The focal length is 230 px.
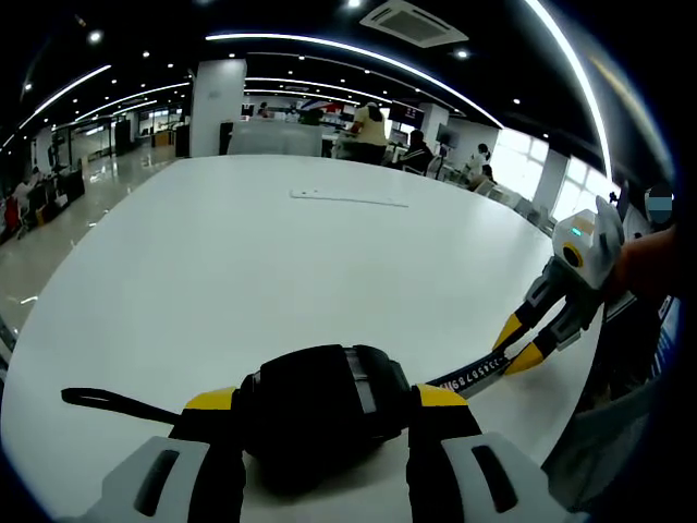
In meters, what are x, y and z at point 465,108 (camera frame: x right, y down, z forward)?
(3.490, -4.510, 4.283)

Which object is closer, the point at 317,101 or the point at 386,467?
the point at 386,467

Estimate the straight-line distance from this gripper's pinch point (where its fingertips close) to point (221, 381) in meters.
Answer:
0.10

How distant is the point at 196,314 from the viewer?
185mm

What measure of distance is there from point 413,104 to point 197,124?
5.88 m

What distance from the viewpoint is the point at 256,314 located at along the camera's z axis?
0.665 feet

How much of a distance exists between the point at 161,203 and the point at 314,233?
0.34 metres

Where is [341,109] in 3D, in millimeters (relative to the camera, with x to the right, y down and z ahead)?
(137, -4612, 5231)

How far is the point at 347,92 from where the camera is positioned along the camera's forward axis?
16.669 ft

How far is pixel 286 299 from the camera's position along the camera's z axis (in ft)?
0.74

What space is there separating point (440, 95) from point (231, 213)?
655.2cm

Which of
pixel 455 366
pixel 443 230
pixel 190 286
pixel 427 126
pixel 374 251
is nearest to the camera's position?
pixel 455 366

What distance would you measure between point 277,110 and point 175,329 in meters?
6.79

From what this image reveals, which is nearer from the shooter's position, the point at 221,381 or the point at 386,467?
the point at 386,467

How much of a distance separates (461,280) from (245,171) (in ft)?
2.01

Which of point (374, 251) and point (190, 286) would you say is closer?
point (190, 286)

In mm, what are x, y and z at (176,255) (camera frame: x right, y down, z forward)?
(-205, -25, 245)

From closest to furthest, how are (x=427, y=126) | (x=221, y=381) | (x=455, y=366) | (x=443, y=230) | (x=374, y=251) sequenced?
(x=221, y=381)
(x=455, y=366)
(x=374, y=251)
(x=443, y=230)
(x=427, y=126)

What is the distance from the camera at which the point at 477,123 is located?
15.244 feet

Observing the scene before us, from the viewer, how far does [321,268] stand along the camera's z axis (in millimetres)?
275

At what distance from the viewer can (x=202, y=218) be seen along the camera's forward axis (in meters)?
0.33

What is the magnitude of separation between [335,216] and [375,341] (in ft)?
0.89

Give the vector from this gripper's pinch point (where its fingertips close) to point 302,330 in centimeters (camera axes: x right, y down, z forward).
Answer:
(-3.4, -1.0, 8.3)

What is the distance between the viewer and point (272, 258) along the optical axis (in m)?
0.28

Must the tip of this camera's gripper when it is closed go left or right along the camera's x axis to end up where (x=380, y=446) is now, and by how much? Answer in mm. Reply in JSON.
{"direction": "right", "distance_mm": 27}

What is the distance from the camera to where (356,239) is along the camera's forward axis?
0.35 meters

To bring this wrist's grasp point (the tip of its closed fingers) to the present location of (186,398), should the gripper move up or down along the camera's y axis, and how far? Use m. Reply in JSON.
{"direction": "down", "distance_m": 0.031}
